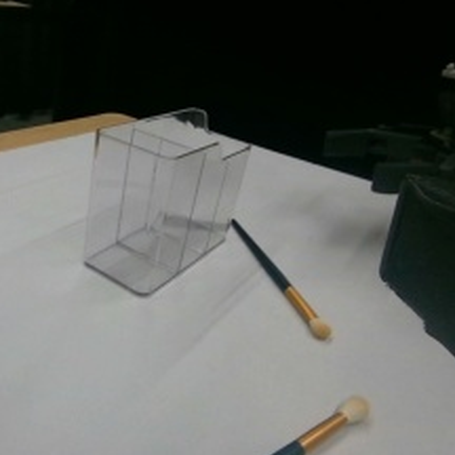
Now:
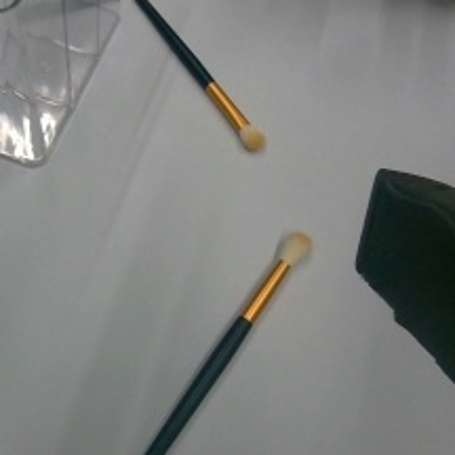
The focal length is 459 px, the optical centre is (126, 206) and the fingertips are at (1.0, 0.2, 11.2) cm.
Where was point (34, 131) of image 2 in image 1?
[147, 278]
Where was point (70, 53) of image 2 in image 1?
[186, 248]
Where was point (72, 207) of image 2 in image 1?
[161, 328]
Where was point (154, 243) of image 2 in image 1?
[223, 371]
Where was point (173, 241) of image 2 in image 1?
[240, 374]
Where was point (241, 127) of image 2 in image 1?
[311, 318]
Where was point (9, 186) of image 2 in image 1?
[117, 302]
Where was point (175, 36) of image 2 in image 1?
[266, 257]
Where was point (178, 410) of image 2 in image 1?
out of view
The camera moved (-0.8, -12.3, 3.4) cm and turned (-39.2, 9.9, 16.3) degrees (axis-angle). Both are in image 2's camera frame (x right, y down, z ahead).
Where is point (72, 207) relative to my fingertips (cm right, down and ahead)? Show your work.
In image 1: (161, 328)
Lens distortion: small
Corrected for the turn = (161, 328) rotated by (39.2, -9.9, -16.3) degrees = (66, -1)
Shift in y = -1 - 207 = -208 px
Pixels from centre = -1 - 206 = -207 px
Depth = (focal length · move down - pixels from centre · move ahead) / shift = (459 · (-12.3) - (-207) · 3.4) / (-208) = (-5645.7 - (-703.8)) / (-208) = -4941.9 / (-208) = 23.8 cm
Right of the camera = (x - centre x) · depth / focal length = (72 - 126) · 23.8 / 459 = -2.8 cm
Down from the camera = (y - centre y) · depth / focal length = (207 - 206) · 23.8 / 459 = 0.1 cm
From the fingertips = (right, down, depth) - fingertips = (-2.8, 0.1, 23.8) - (1.0, 0.2, 11.2) = (-3.8, -0.1, 12.6) cm
If I closed now, would that point be between the fingertips? no
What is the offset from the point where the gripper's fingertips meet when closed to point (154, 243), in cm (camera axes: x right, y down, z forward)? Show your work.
In image 1: (223, 371)
Lens distortion: small
Corrected for the turn = (223, 371) rotated by (39.2, -9.9, -16.3) degrees = (137, 25)
Shift in y = 25 - 243 = -218 px
Pixels from centre = 25 - 206 = -181 px
Depth = (focal length · move down - pixels from centre · move ahead) / shift = (459 · (-12.3) - (-181) · 3.4) / (-218) = (-5645.7 - (-615.4)) / (-218) = -5030.3 / (-218) = 23.1 cm
Right of the camera = (x - centre x) · depth / focal length = (154 - 126) · 23.1 / 459 = 1.4 cm
Down from the camera = (y - centre y) · depth / focal length = (243 - 206) · 23.1 / 459 = 1.9 cm
From the fingertips = (right, down, depth) - fingertips = (1.4, 1.9, 23.1) - (1.0, 0.2, 11.2) = (0.4, 1.7, 11.9) cm
If I closed now, would that point be between the fingertips? no
